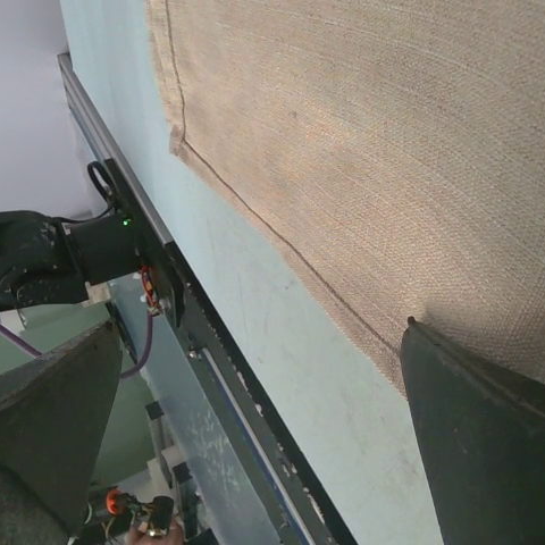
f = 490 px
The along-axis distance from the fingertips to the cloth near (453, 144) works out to 2.1 centimeters.
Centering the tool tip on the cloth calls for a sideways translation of 4.9 centimeters right.
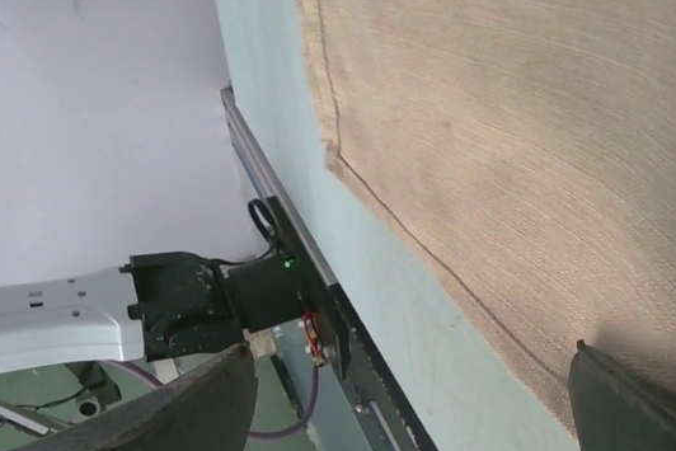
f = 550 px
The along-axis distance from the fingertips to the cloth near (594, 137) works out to 2.7 centimeters.
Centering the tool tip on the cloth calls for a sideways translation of 4.3 centimeters right.
